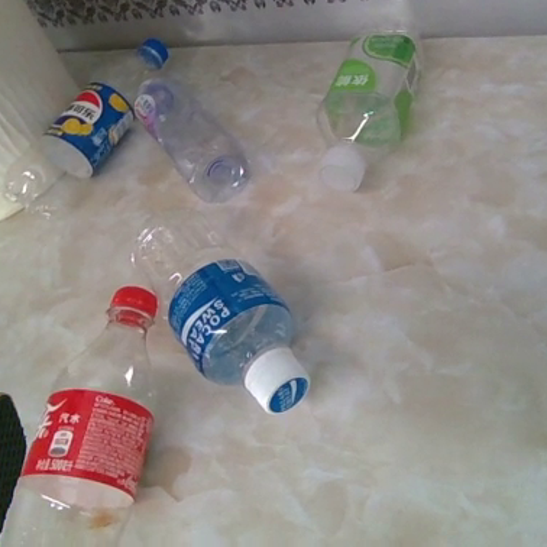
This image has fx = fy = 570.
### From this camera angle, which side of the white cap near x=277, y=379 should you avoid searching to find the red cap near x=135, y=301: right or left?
right

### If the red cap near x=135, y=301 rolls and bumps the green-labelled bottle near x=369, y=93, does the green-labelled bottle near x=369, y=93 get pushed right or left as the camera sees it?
right

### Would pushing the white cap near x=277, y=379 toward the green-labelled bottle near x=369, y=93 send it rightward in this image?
yes

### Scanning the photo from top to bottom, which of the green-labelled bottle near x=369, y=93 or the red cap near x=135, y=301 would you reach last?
the red cap

